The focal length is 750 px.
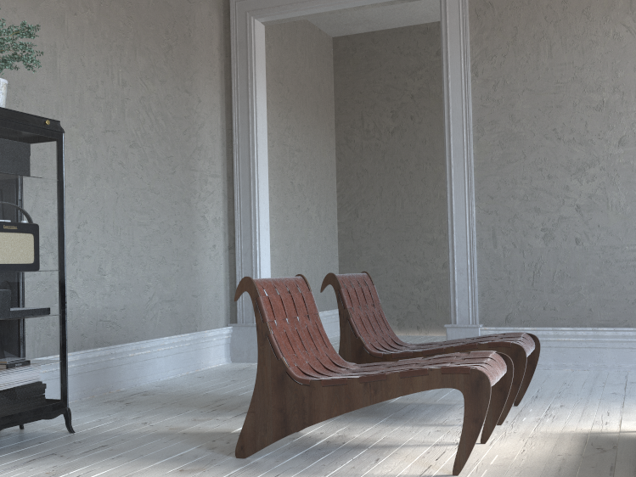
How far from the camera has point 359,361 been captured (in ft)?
12.1

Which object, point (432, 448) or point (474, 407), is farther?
point (432, 448)

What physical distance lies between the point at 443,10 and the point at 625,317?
251cm

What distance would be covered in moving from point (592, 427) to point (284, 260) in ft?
13.6

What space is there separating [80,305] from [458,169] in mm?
2725

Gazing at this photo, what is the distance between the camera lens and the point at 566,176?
510 centimetres

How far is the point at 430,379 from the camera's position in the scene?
2657 mm

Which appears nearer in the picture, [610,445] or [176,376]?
[610,445]

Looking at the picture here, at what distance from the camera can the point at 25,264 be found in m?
3.33

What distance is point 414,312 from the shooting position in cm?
793

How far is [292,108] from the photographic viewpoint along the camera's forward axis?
7367 mm

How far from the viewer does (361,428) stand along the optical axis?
11.3 ft

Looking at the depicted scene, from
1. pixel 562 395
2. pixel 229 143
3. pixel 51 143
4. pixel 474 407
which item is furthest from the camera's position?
pixel 229 143

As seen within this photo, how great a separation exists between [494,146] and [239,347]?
253 cm

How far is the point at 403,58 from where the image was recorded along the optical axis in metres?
8.05

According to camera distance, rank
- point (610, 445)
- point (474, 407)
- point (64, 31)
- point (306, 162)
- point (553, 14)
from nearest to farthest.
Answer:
point (474, 407) < point (610, 445) < point (64, 31) < point (553, 14) < point (306, 162)

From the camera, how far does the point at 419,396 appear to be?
4231 mm

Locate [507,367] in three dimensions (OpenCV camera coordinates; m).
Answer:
(0.77, 0.53, 3.03)

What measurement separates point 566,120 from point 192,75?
277cm

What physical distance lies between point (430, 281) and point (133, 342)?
381cm

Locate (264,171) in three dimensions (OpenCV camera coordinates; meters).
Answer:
(-0.43, -0.55, 6.15)

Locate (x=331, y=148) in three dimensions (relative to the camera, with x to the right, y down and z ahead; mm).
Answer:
(150, -981, 8246)

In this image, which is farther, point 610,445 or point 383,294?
point 383,294
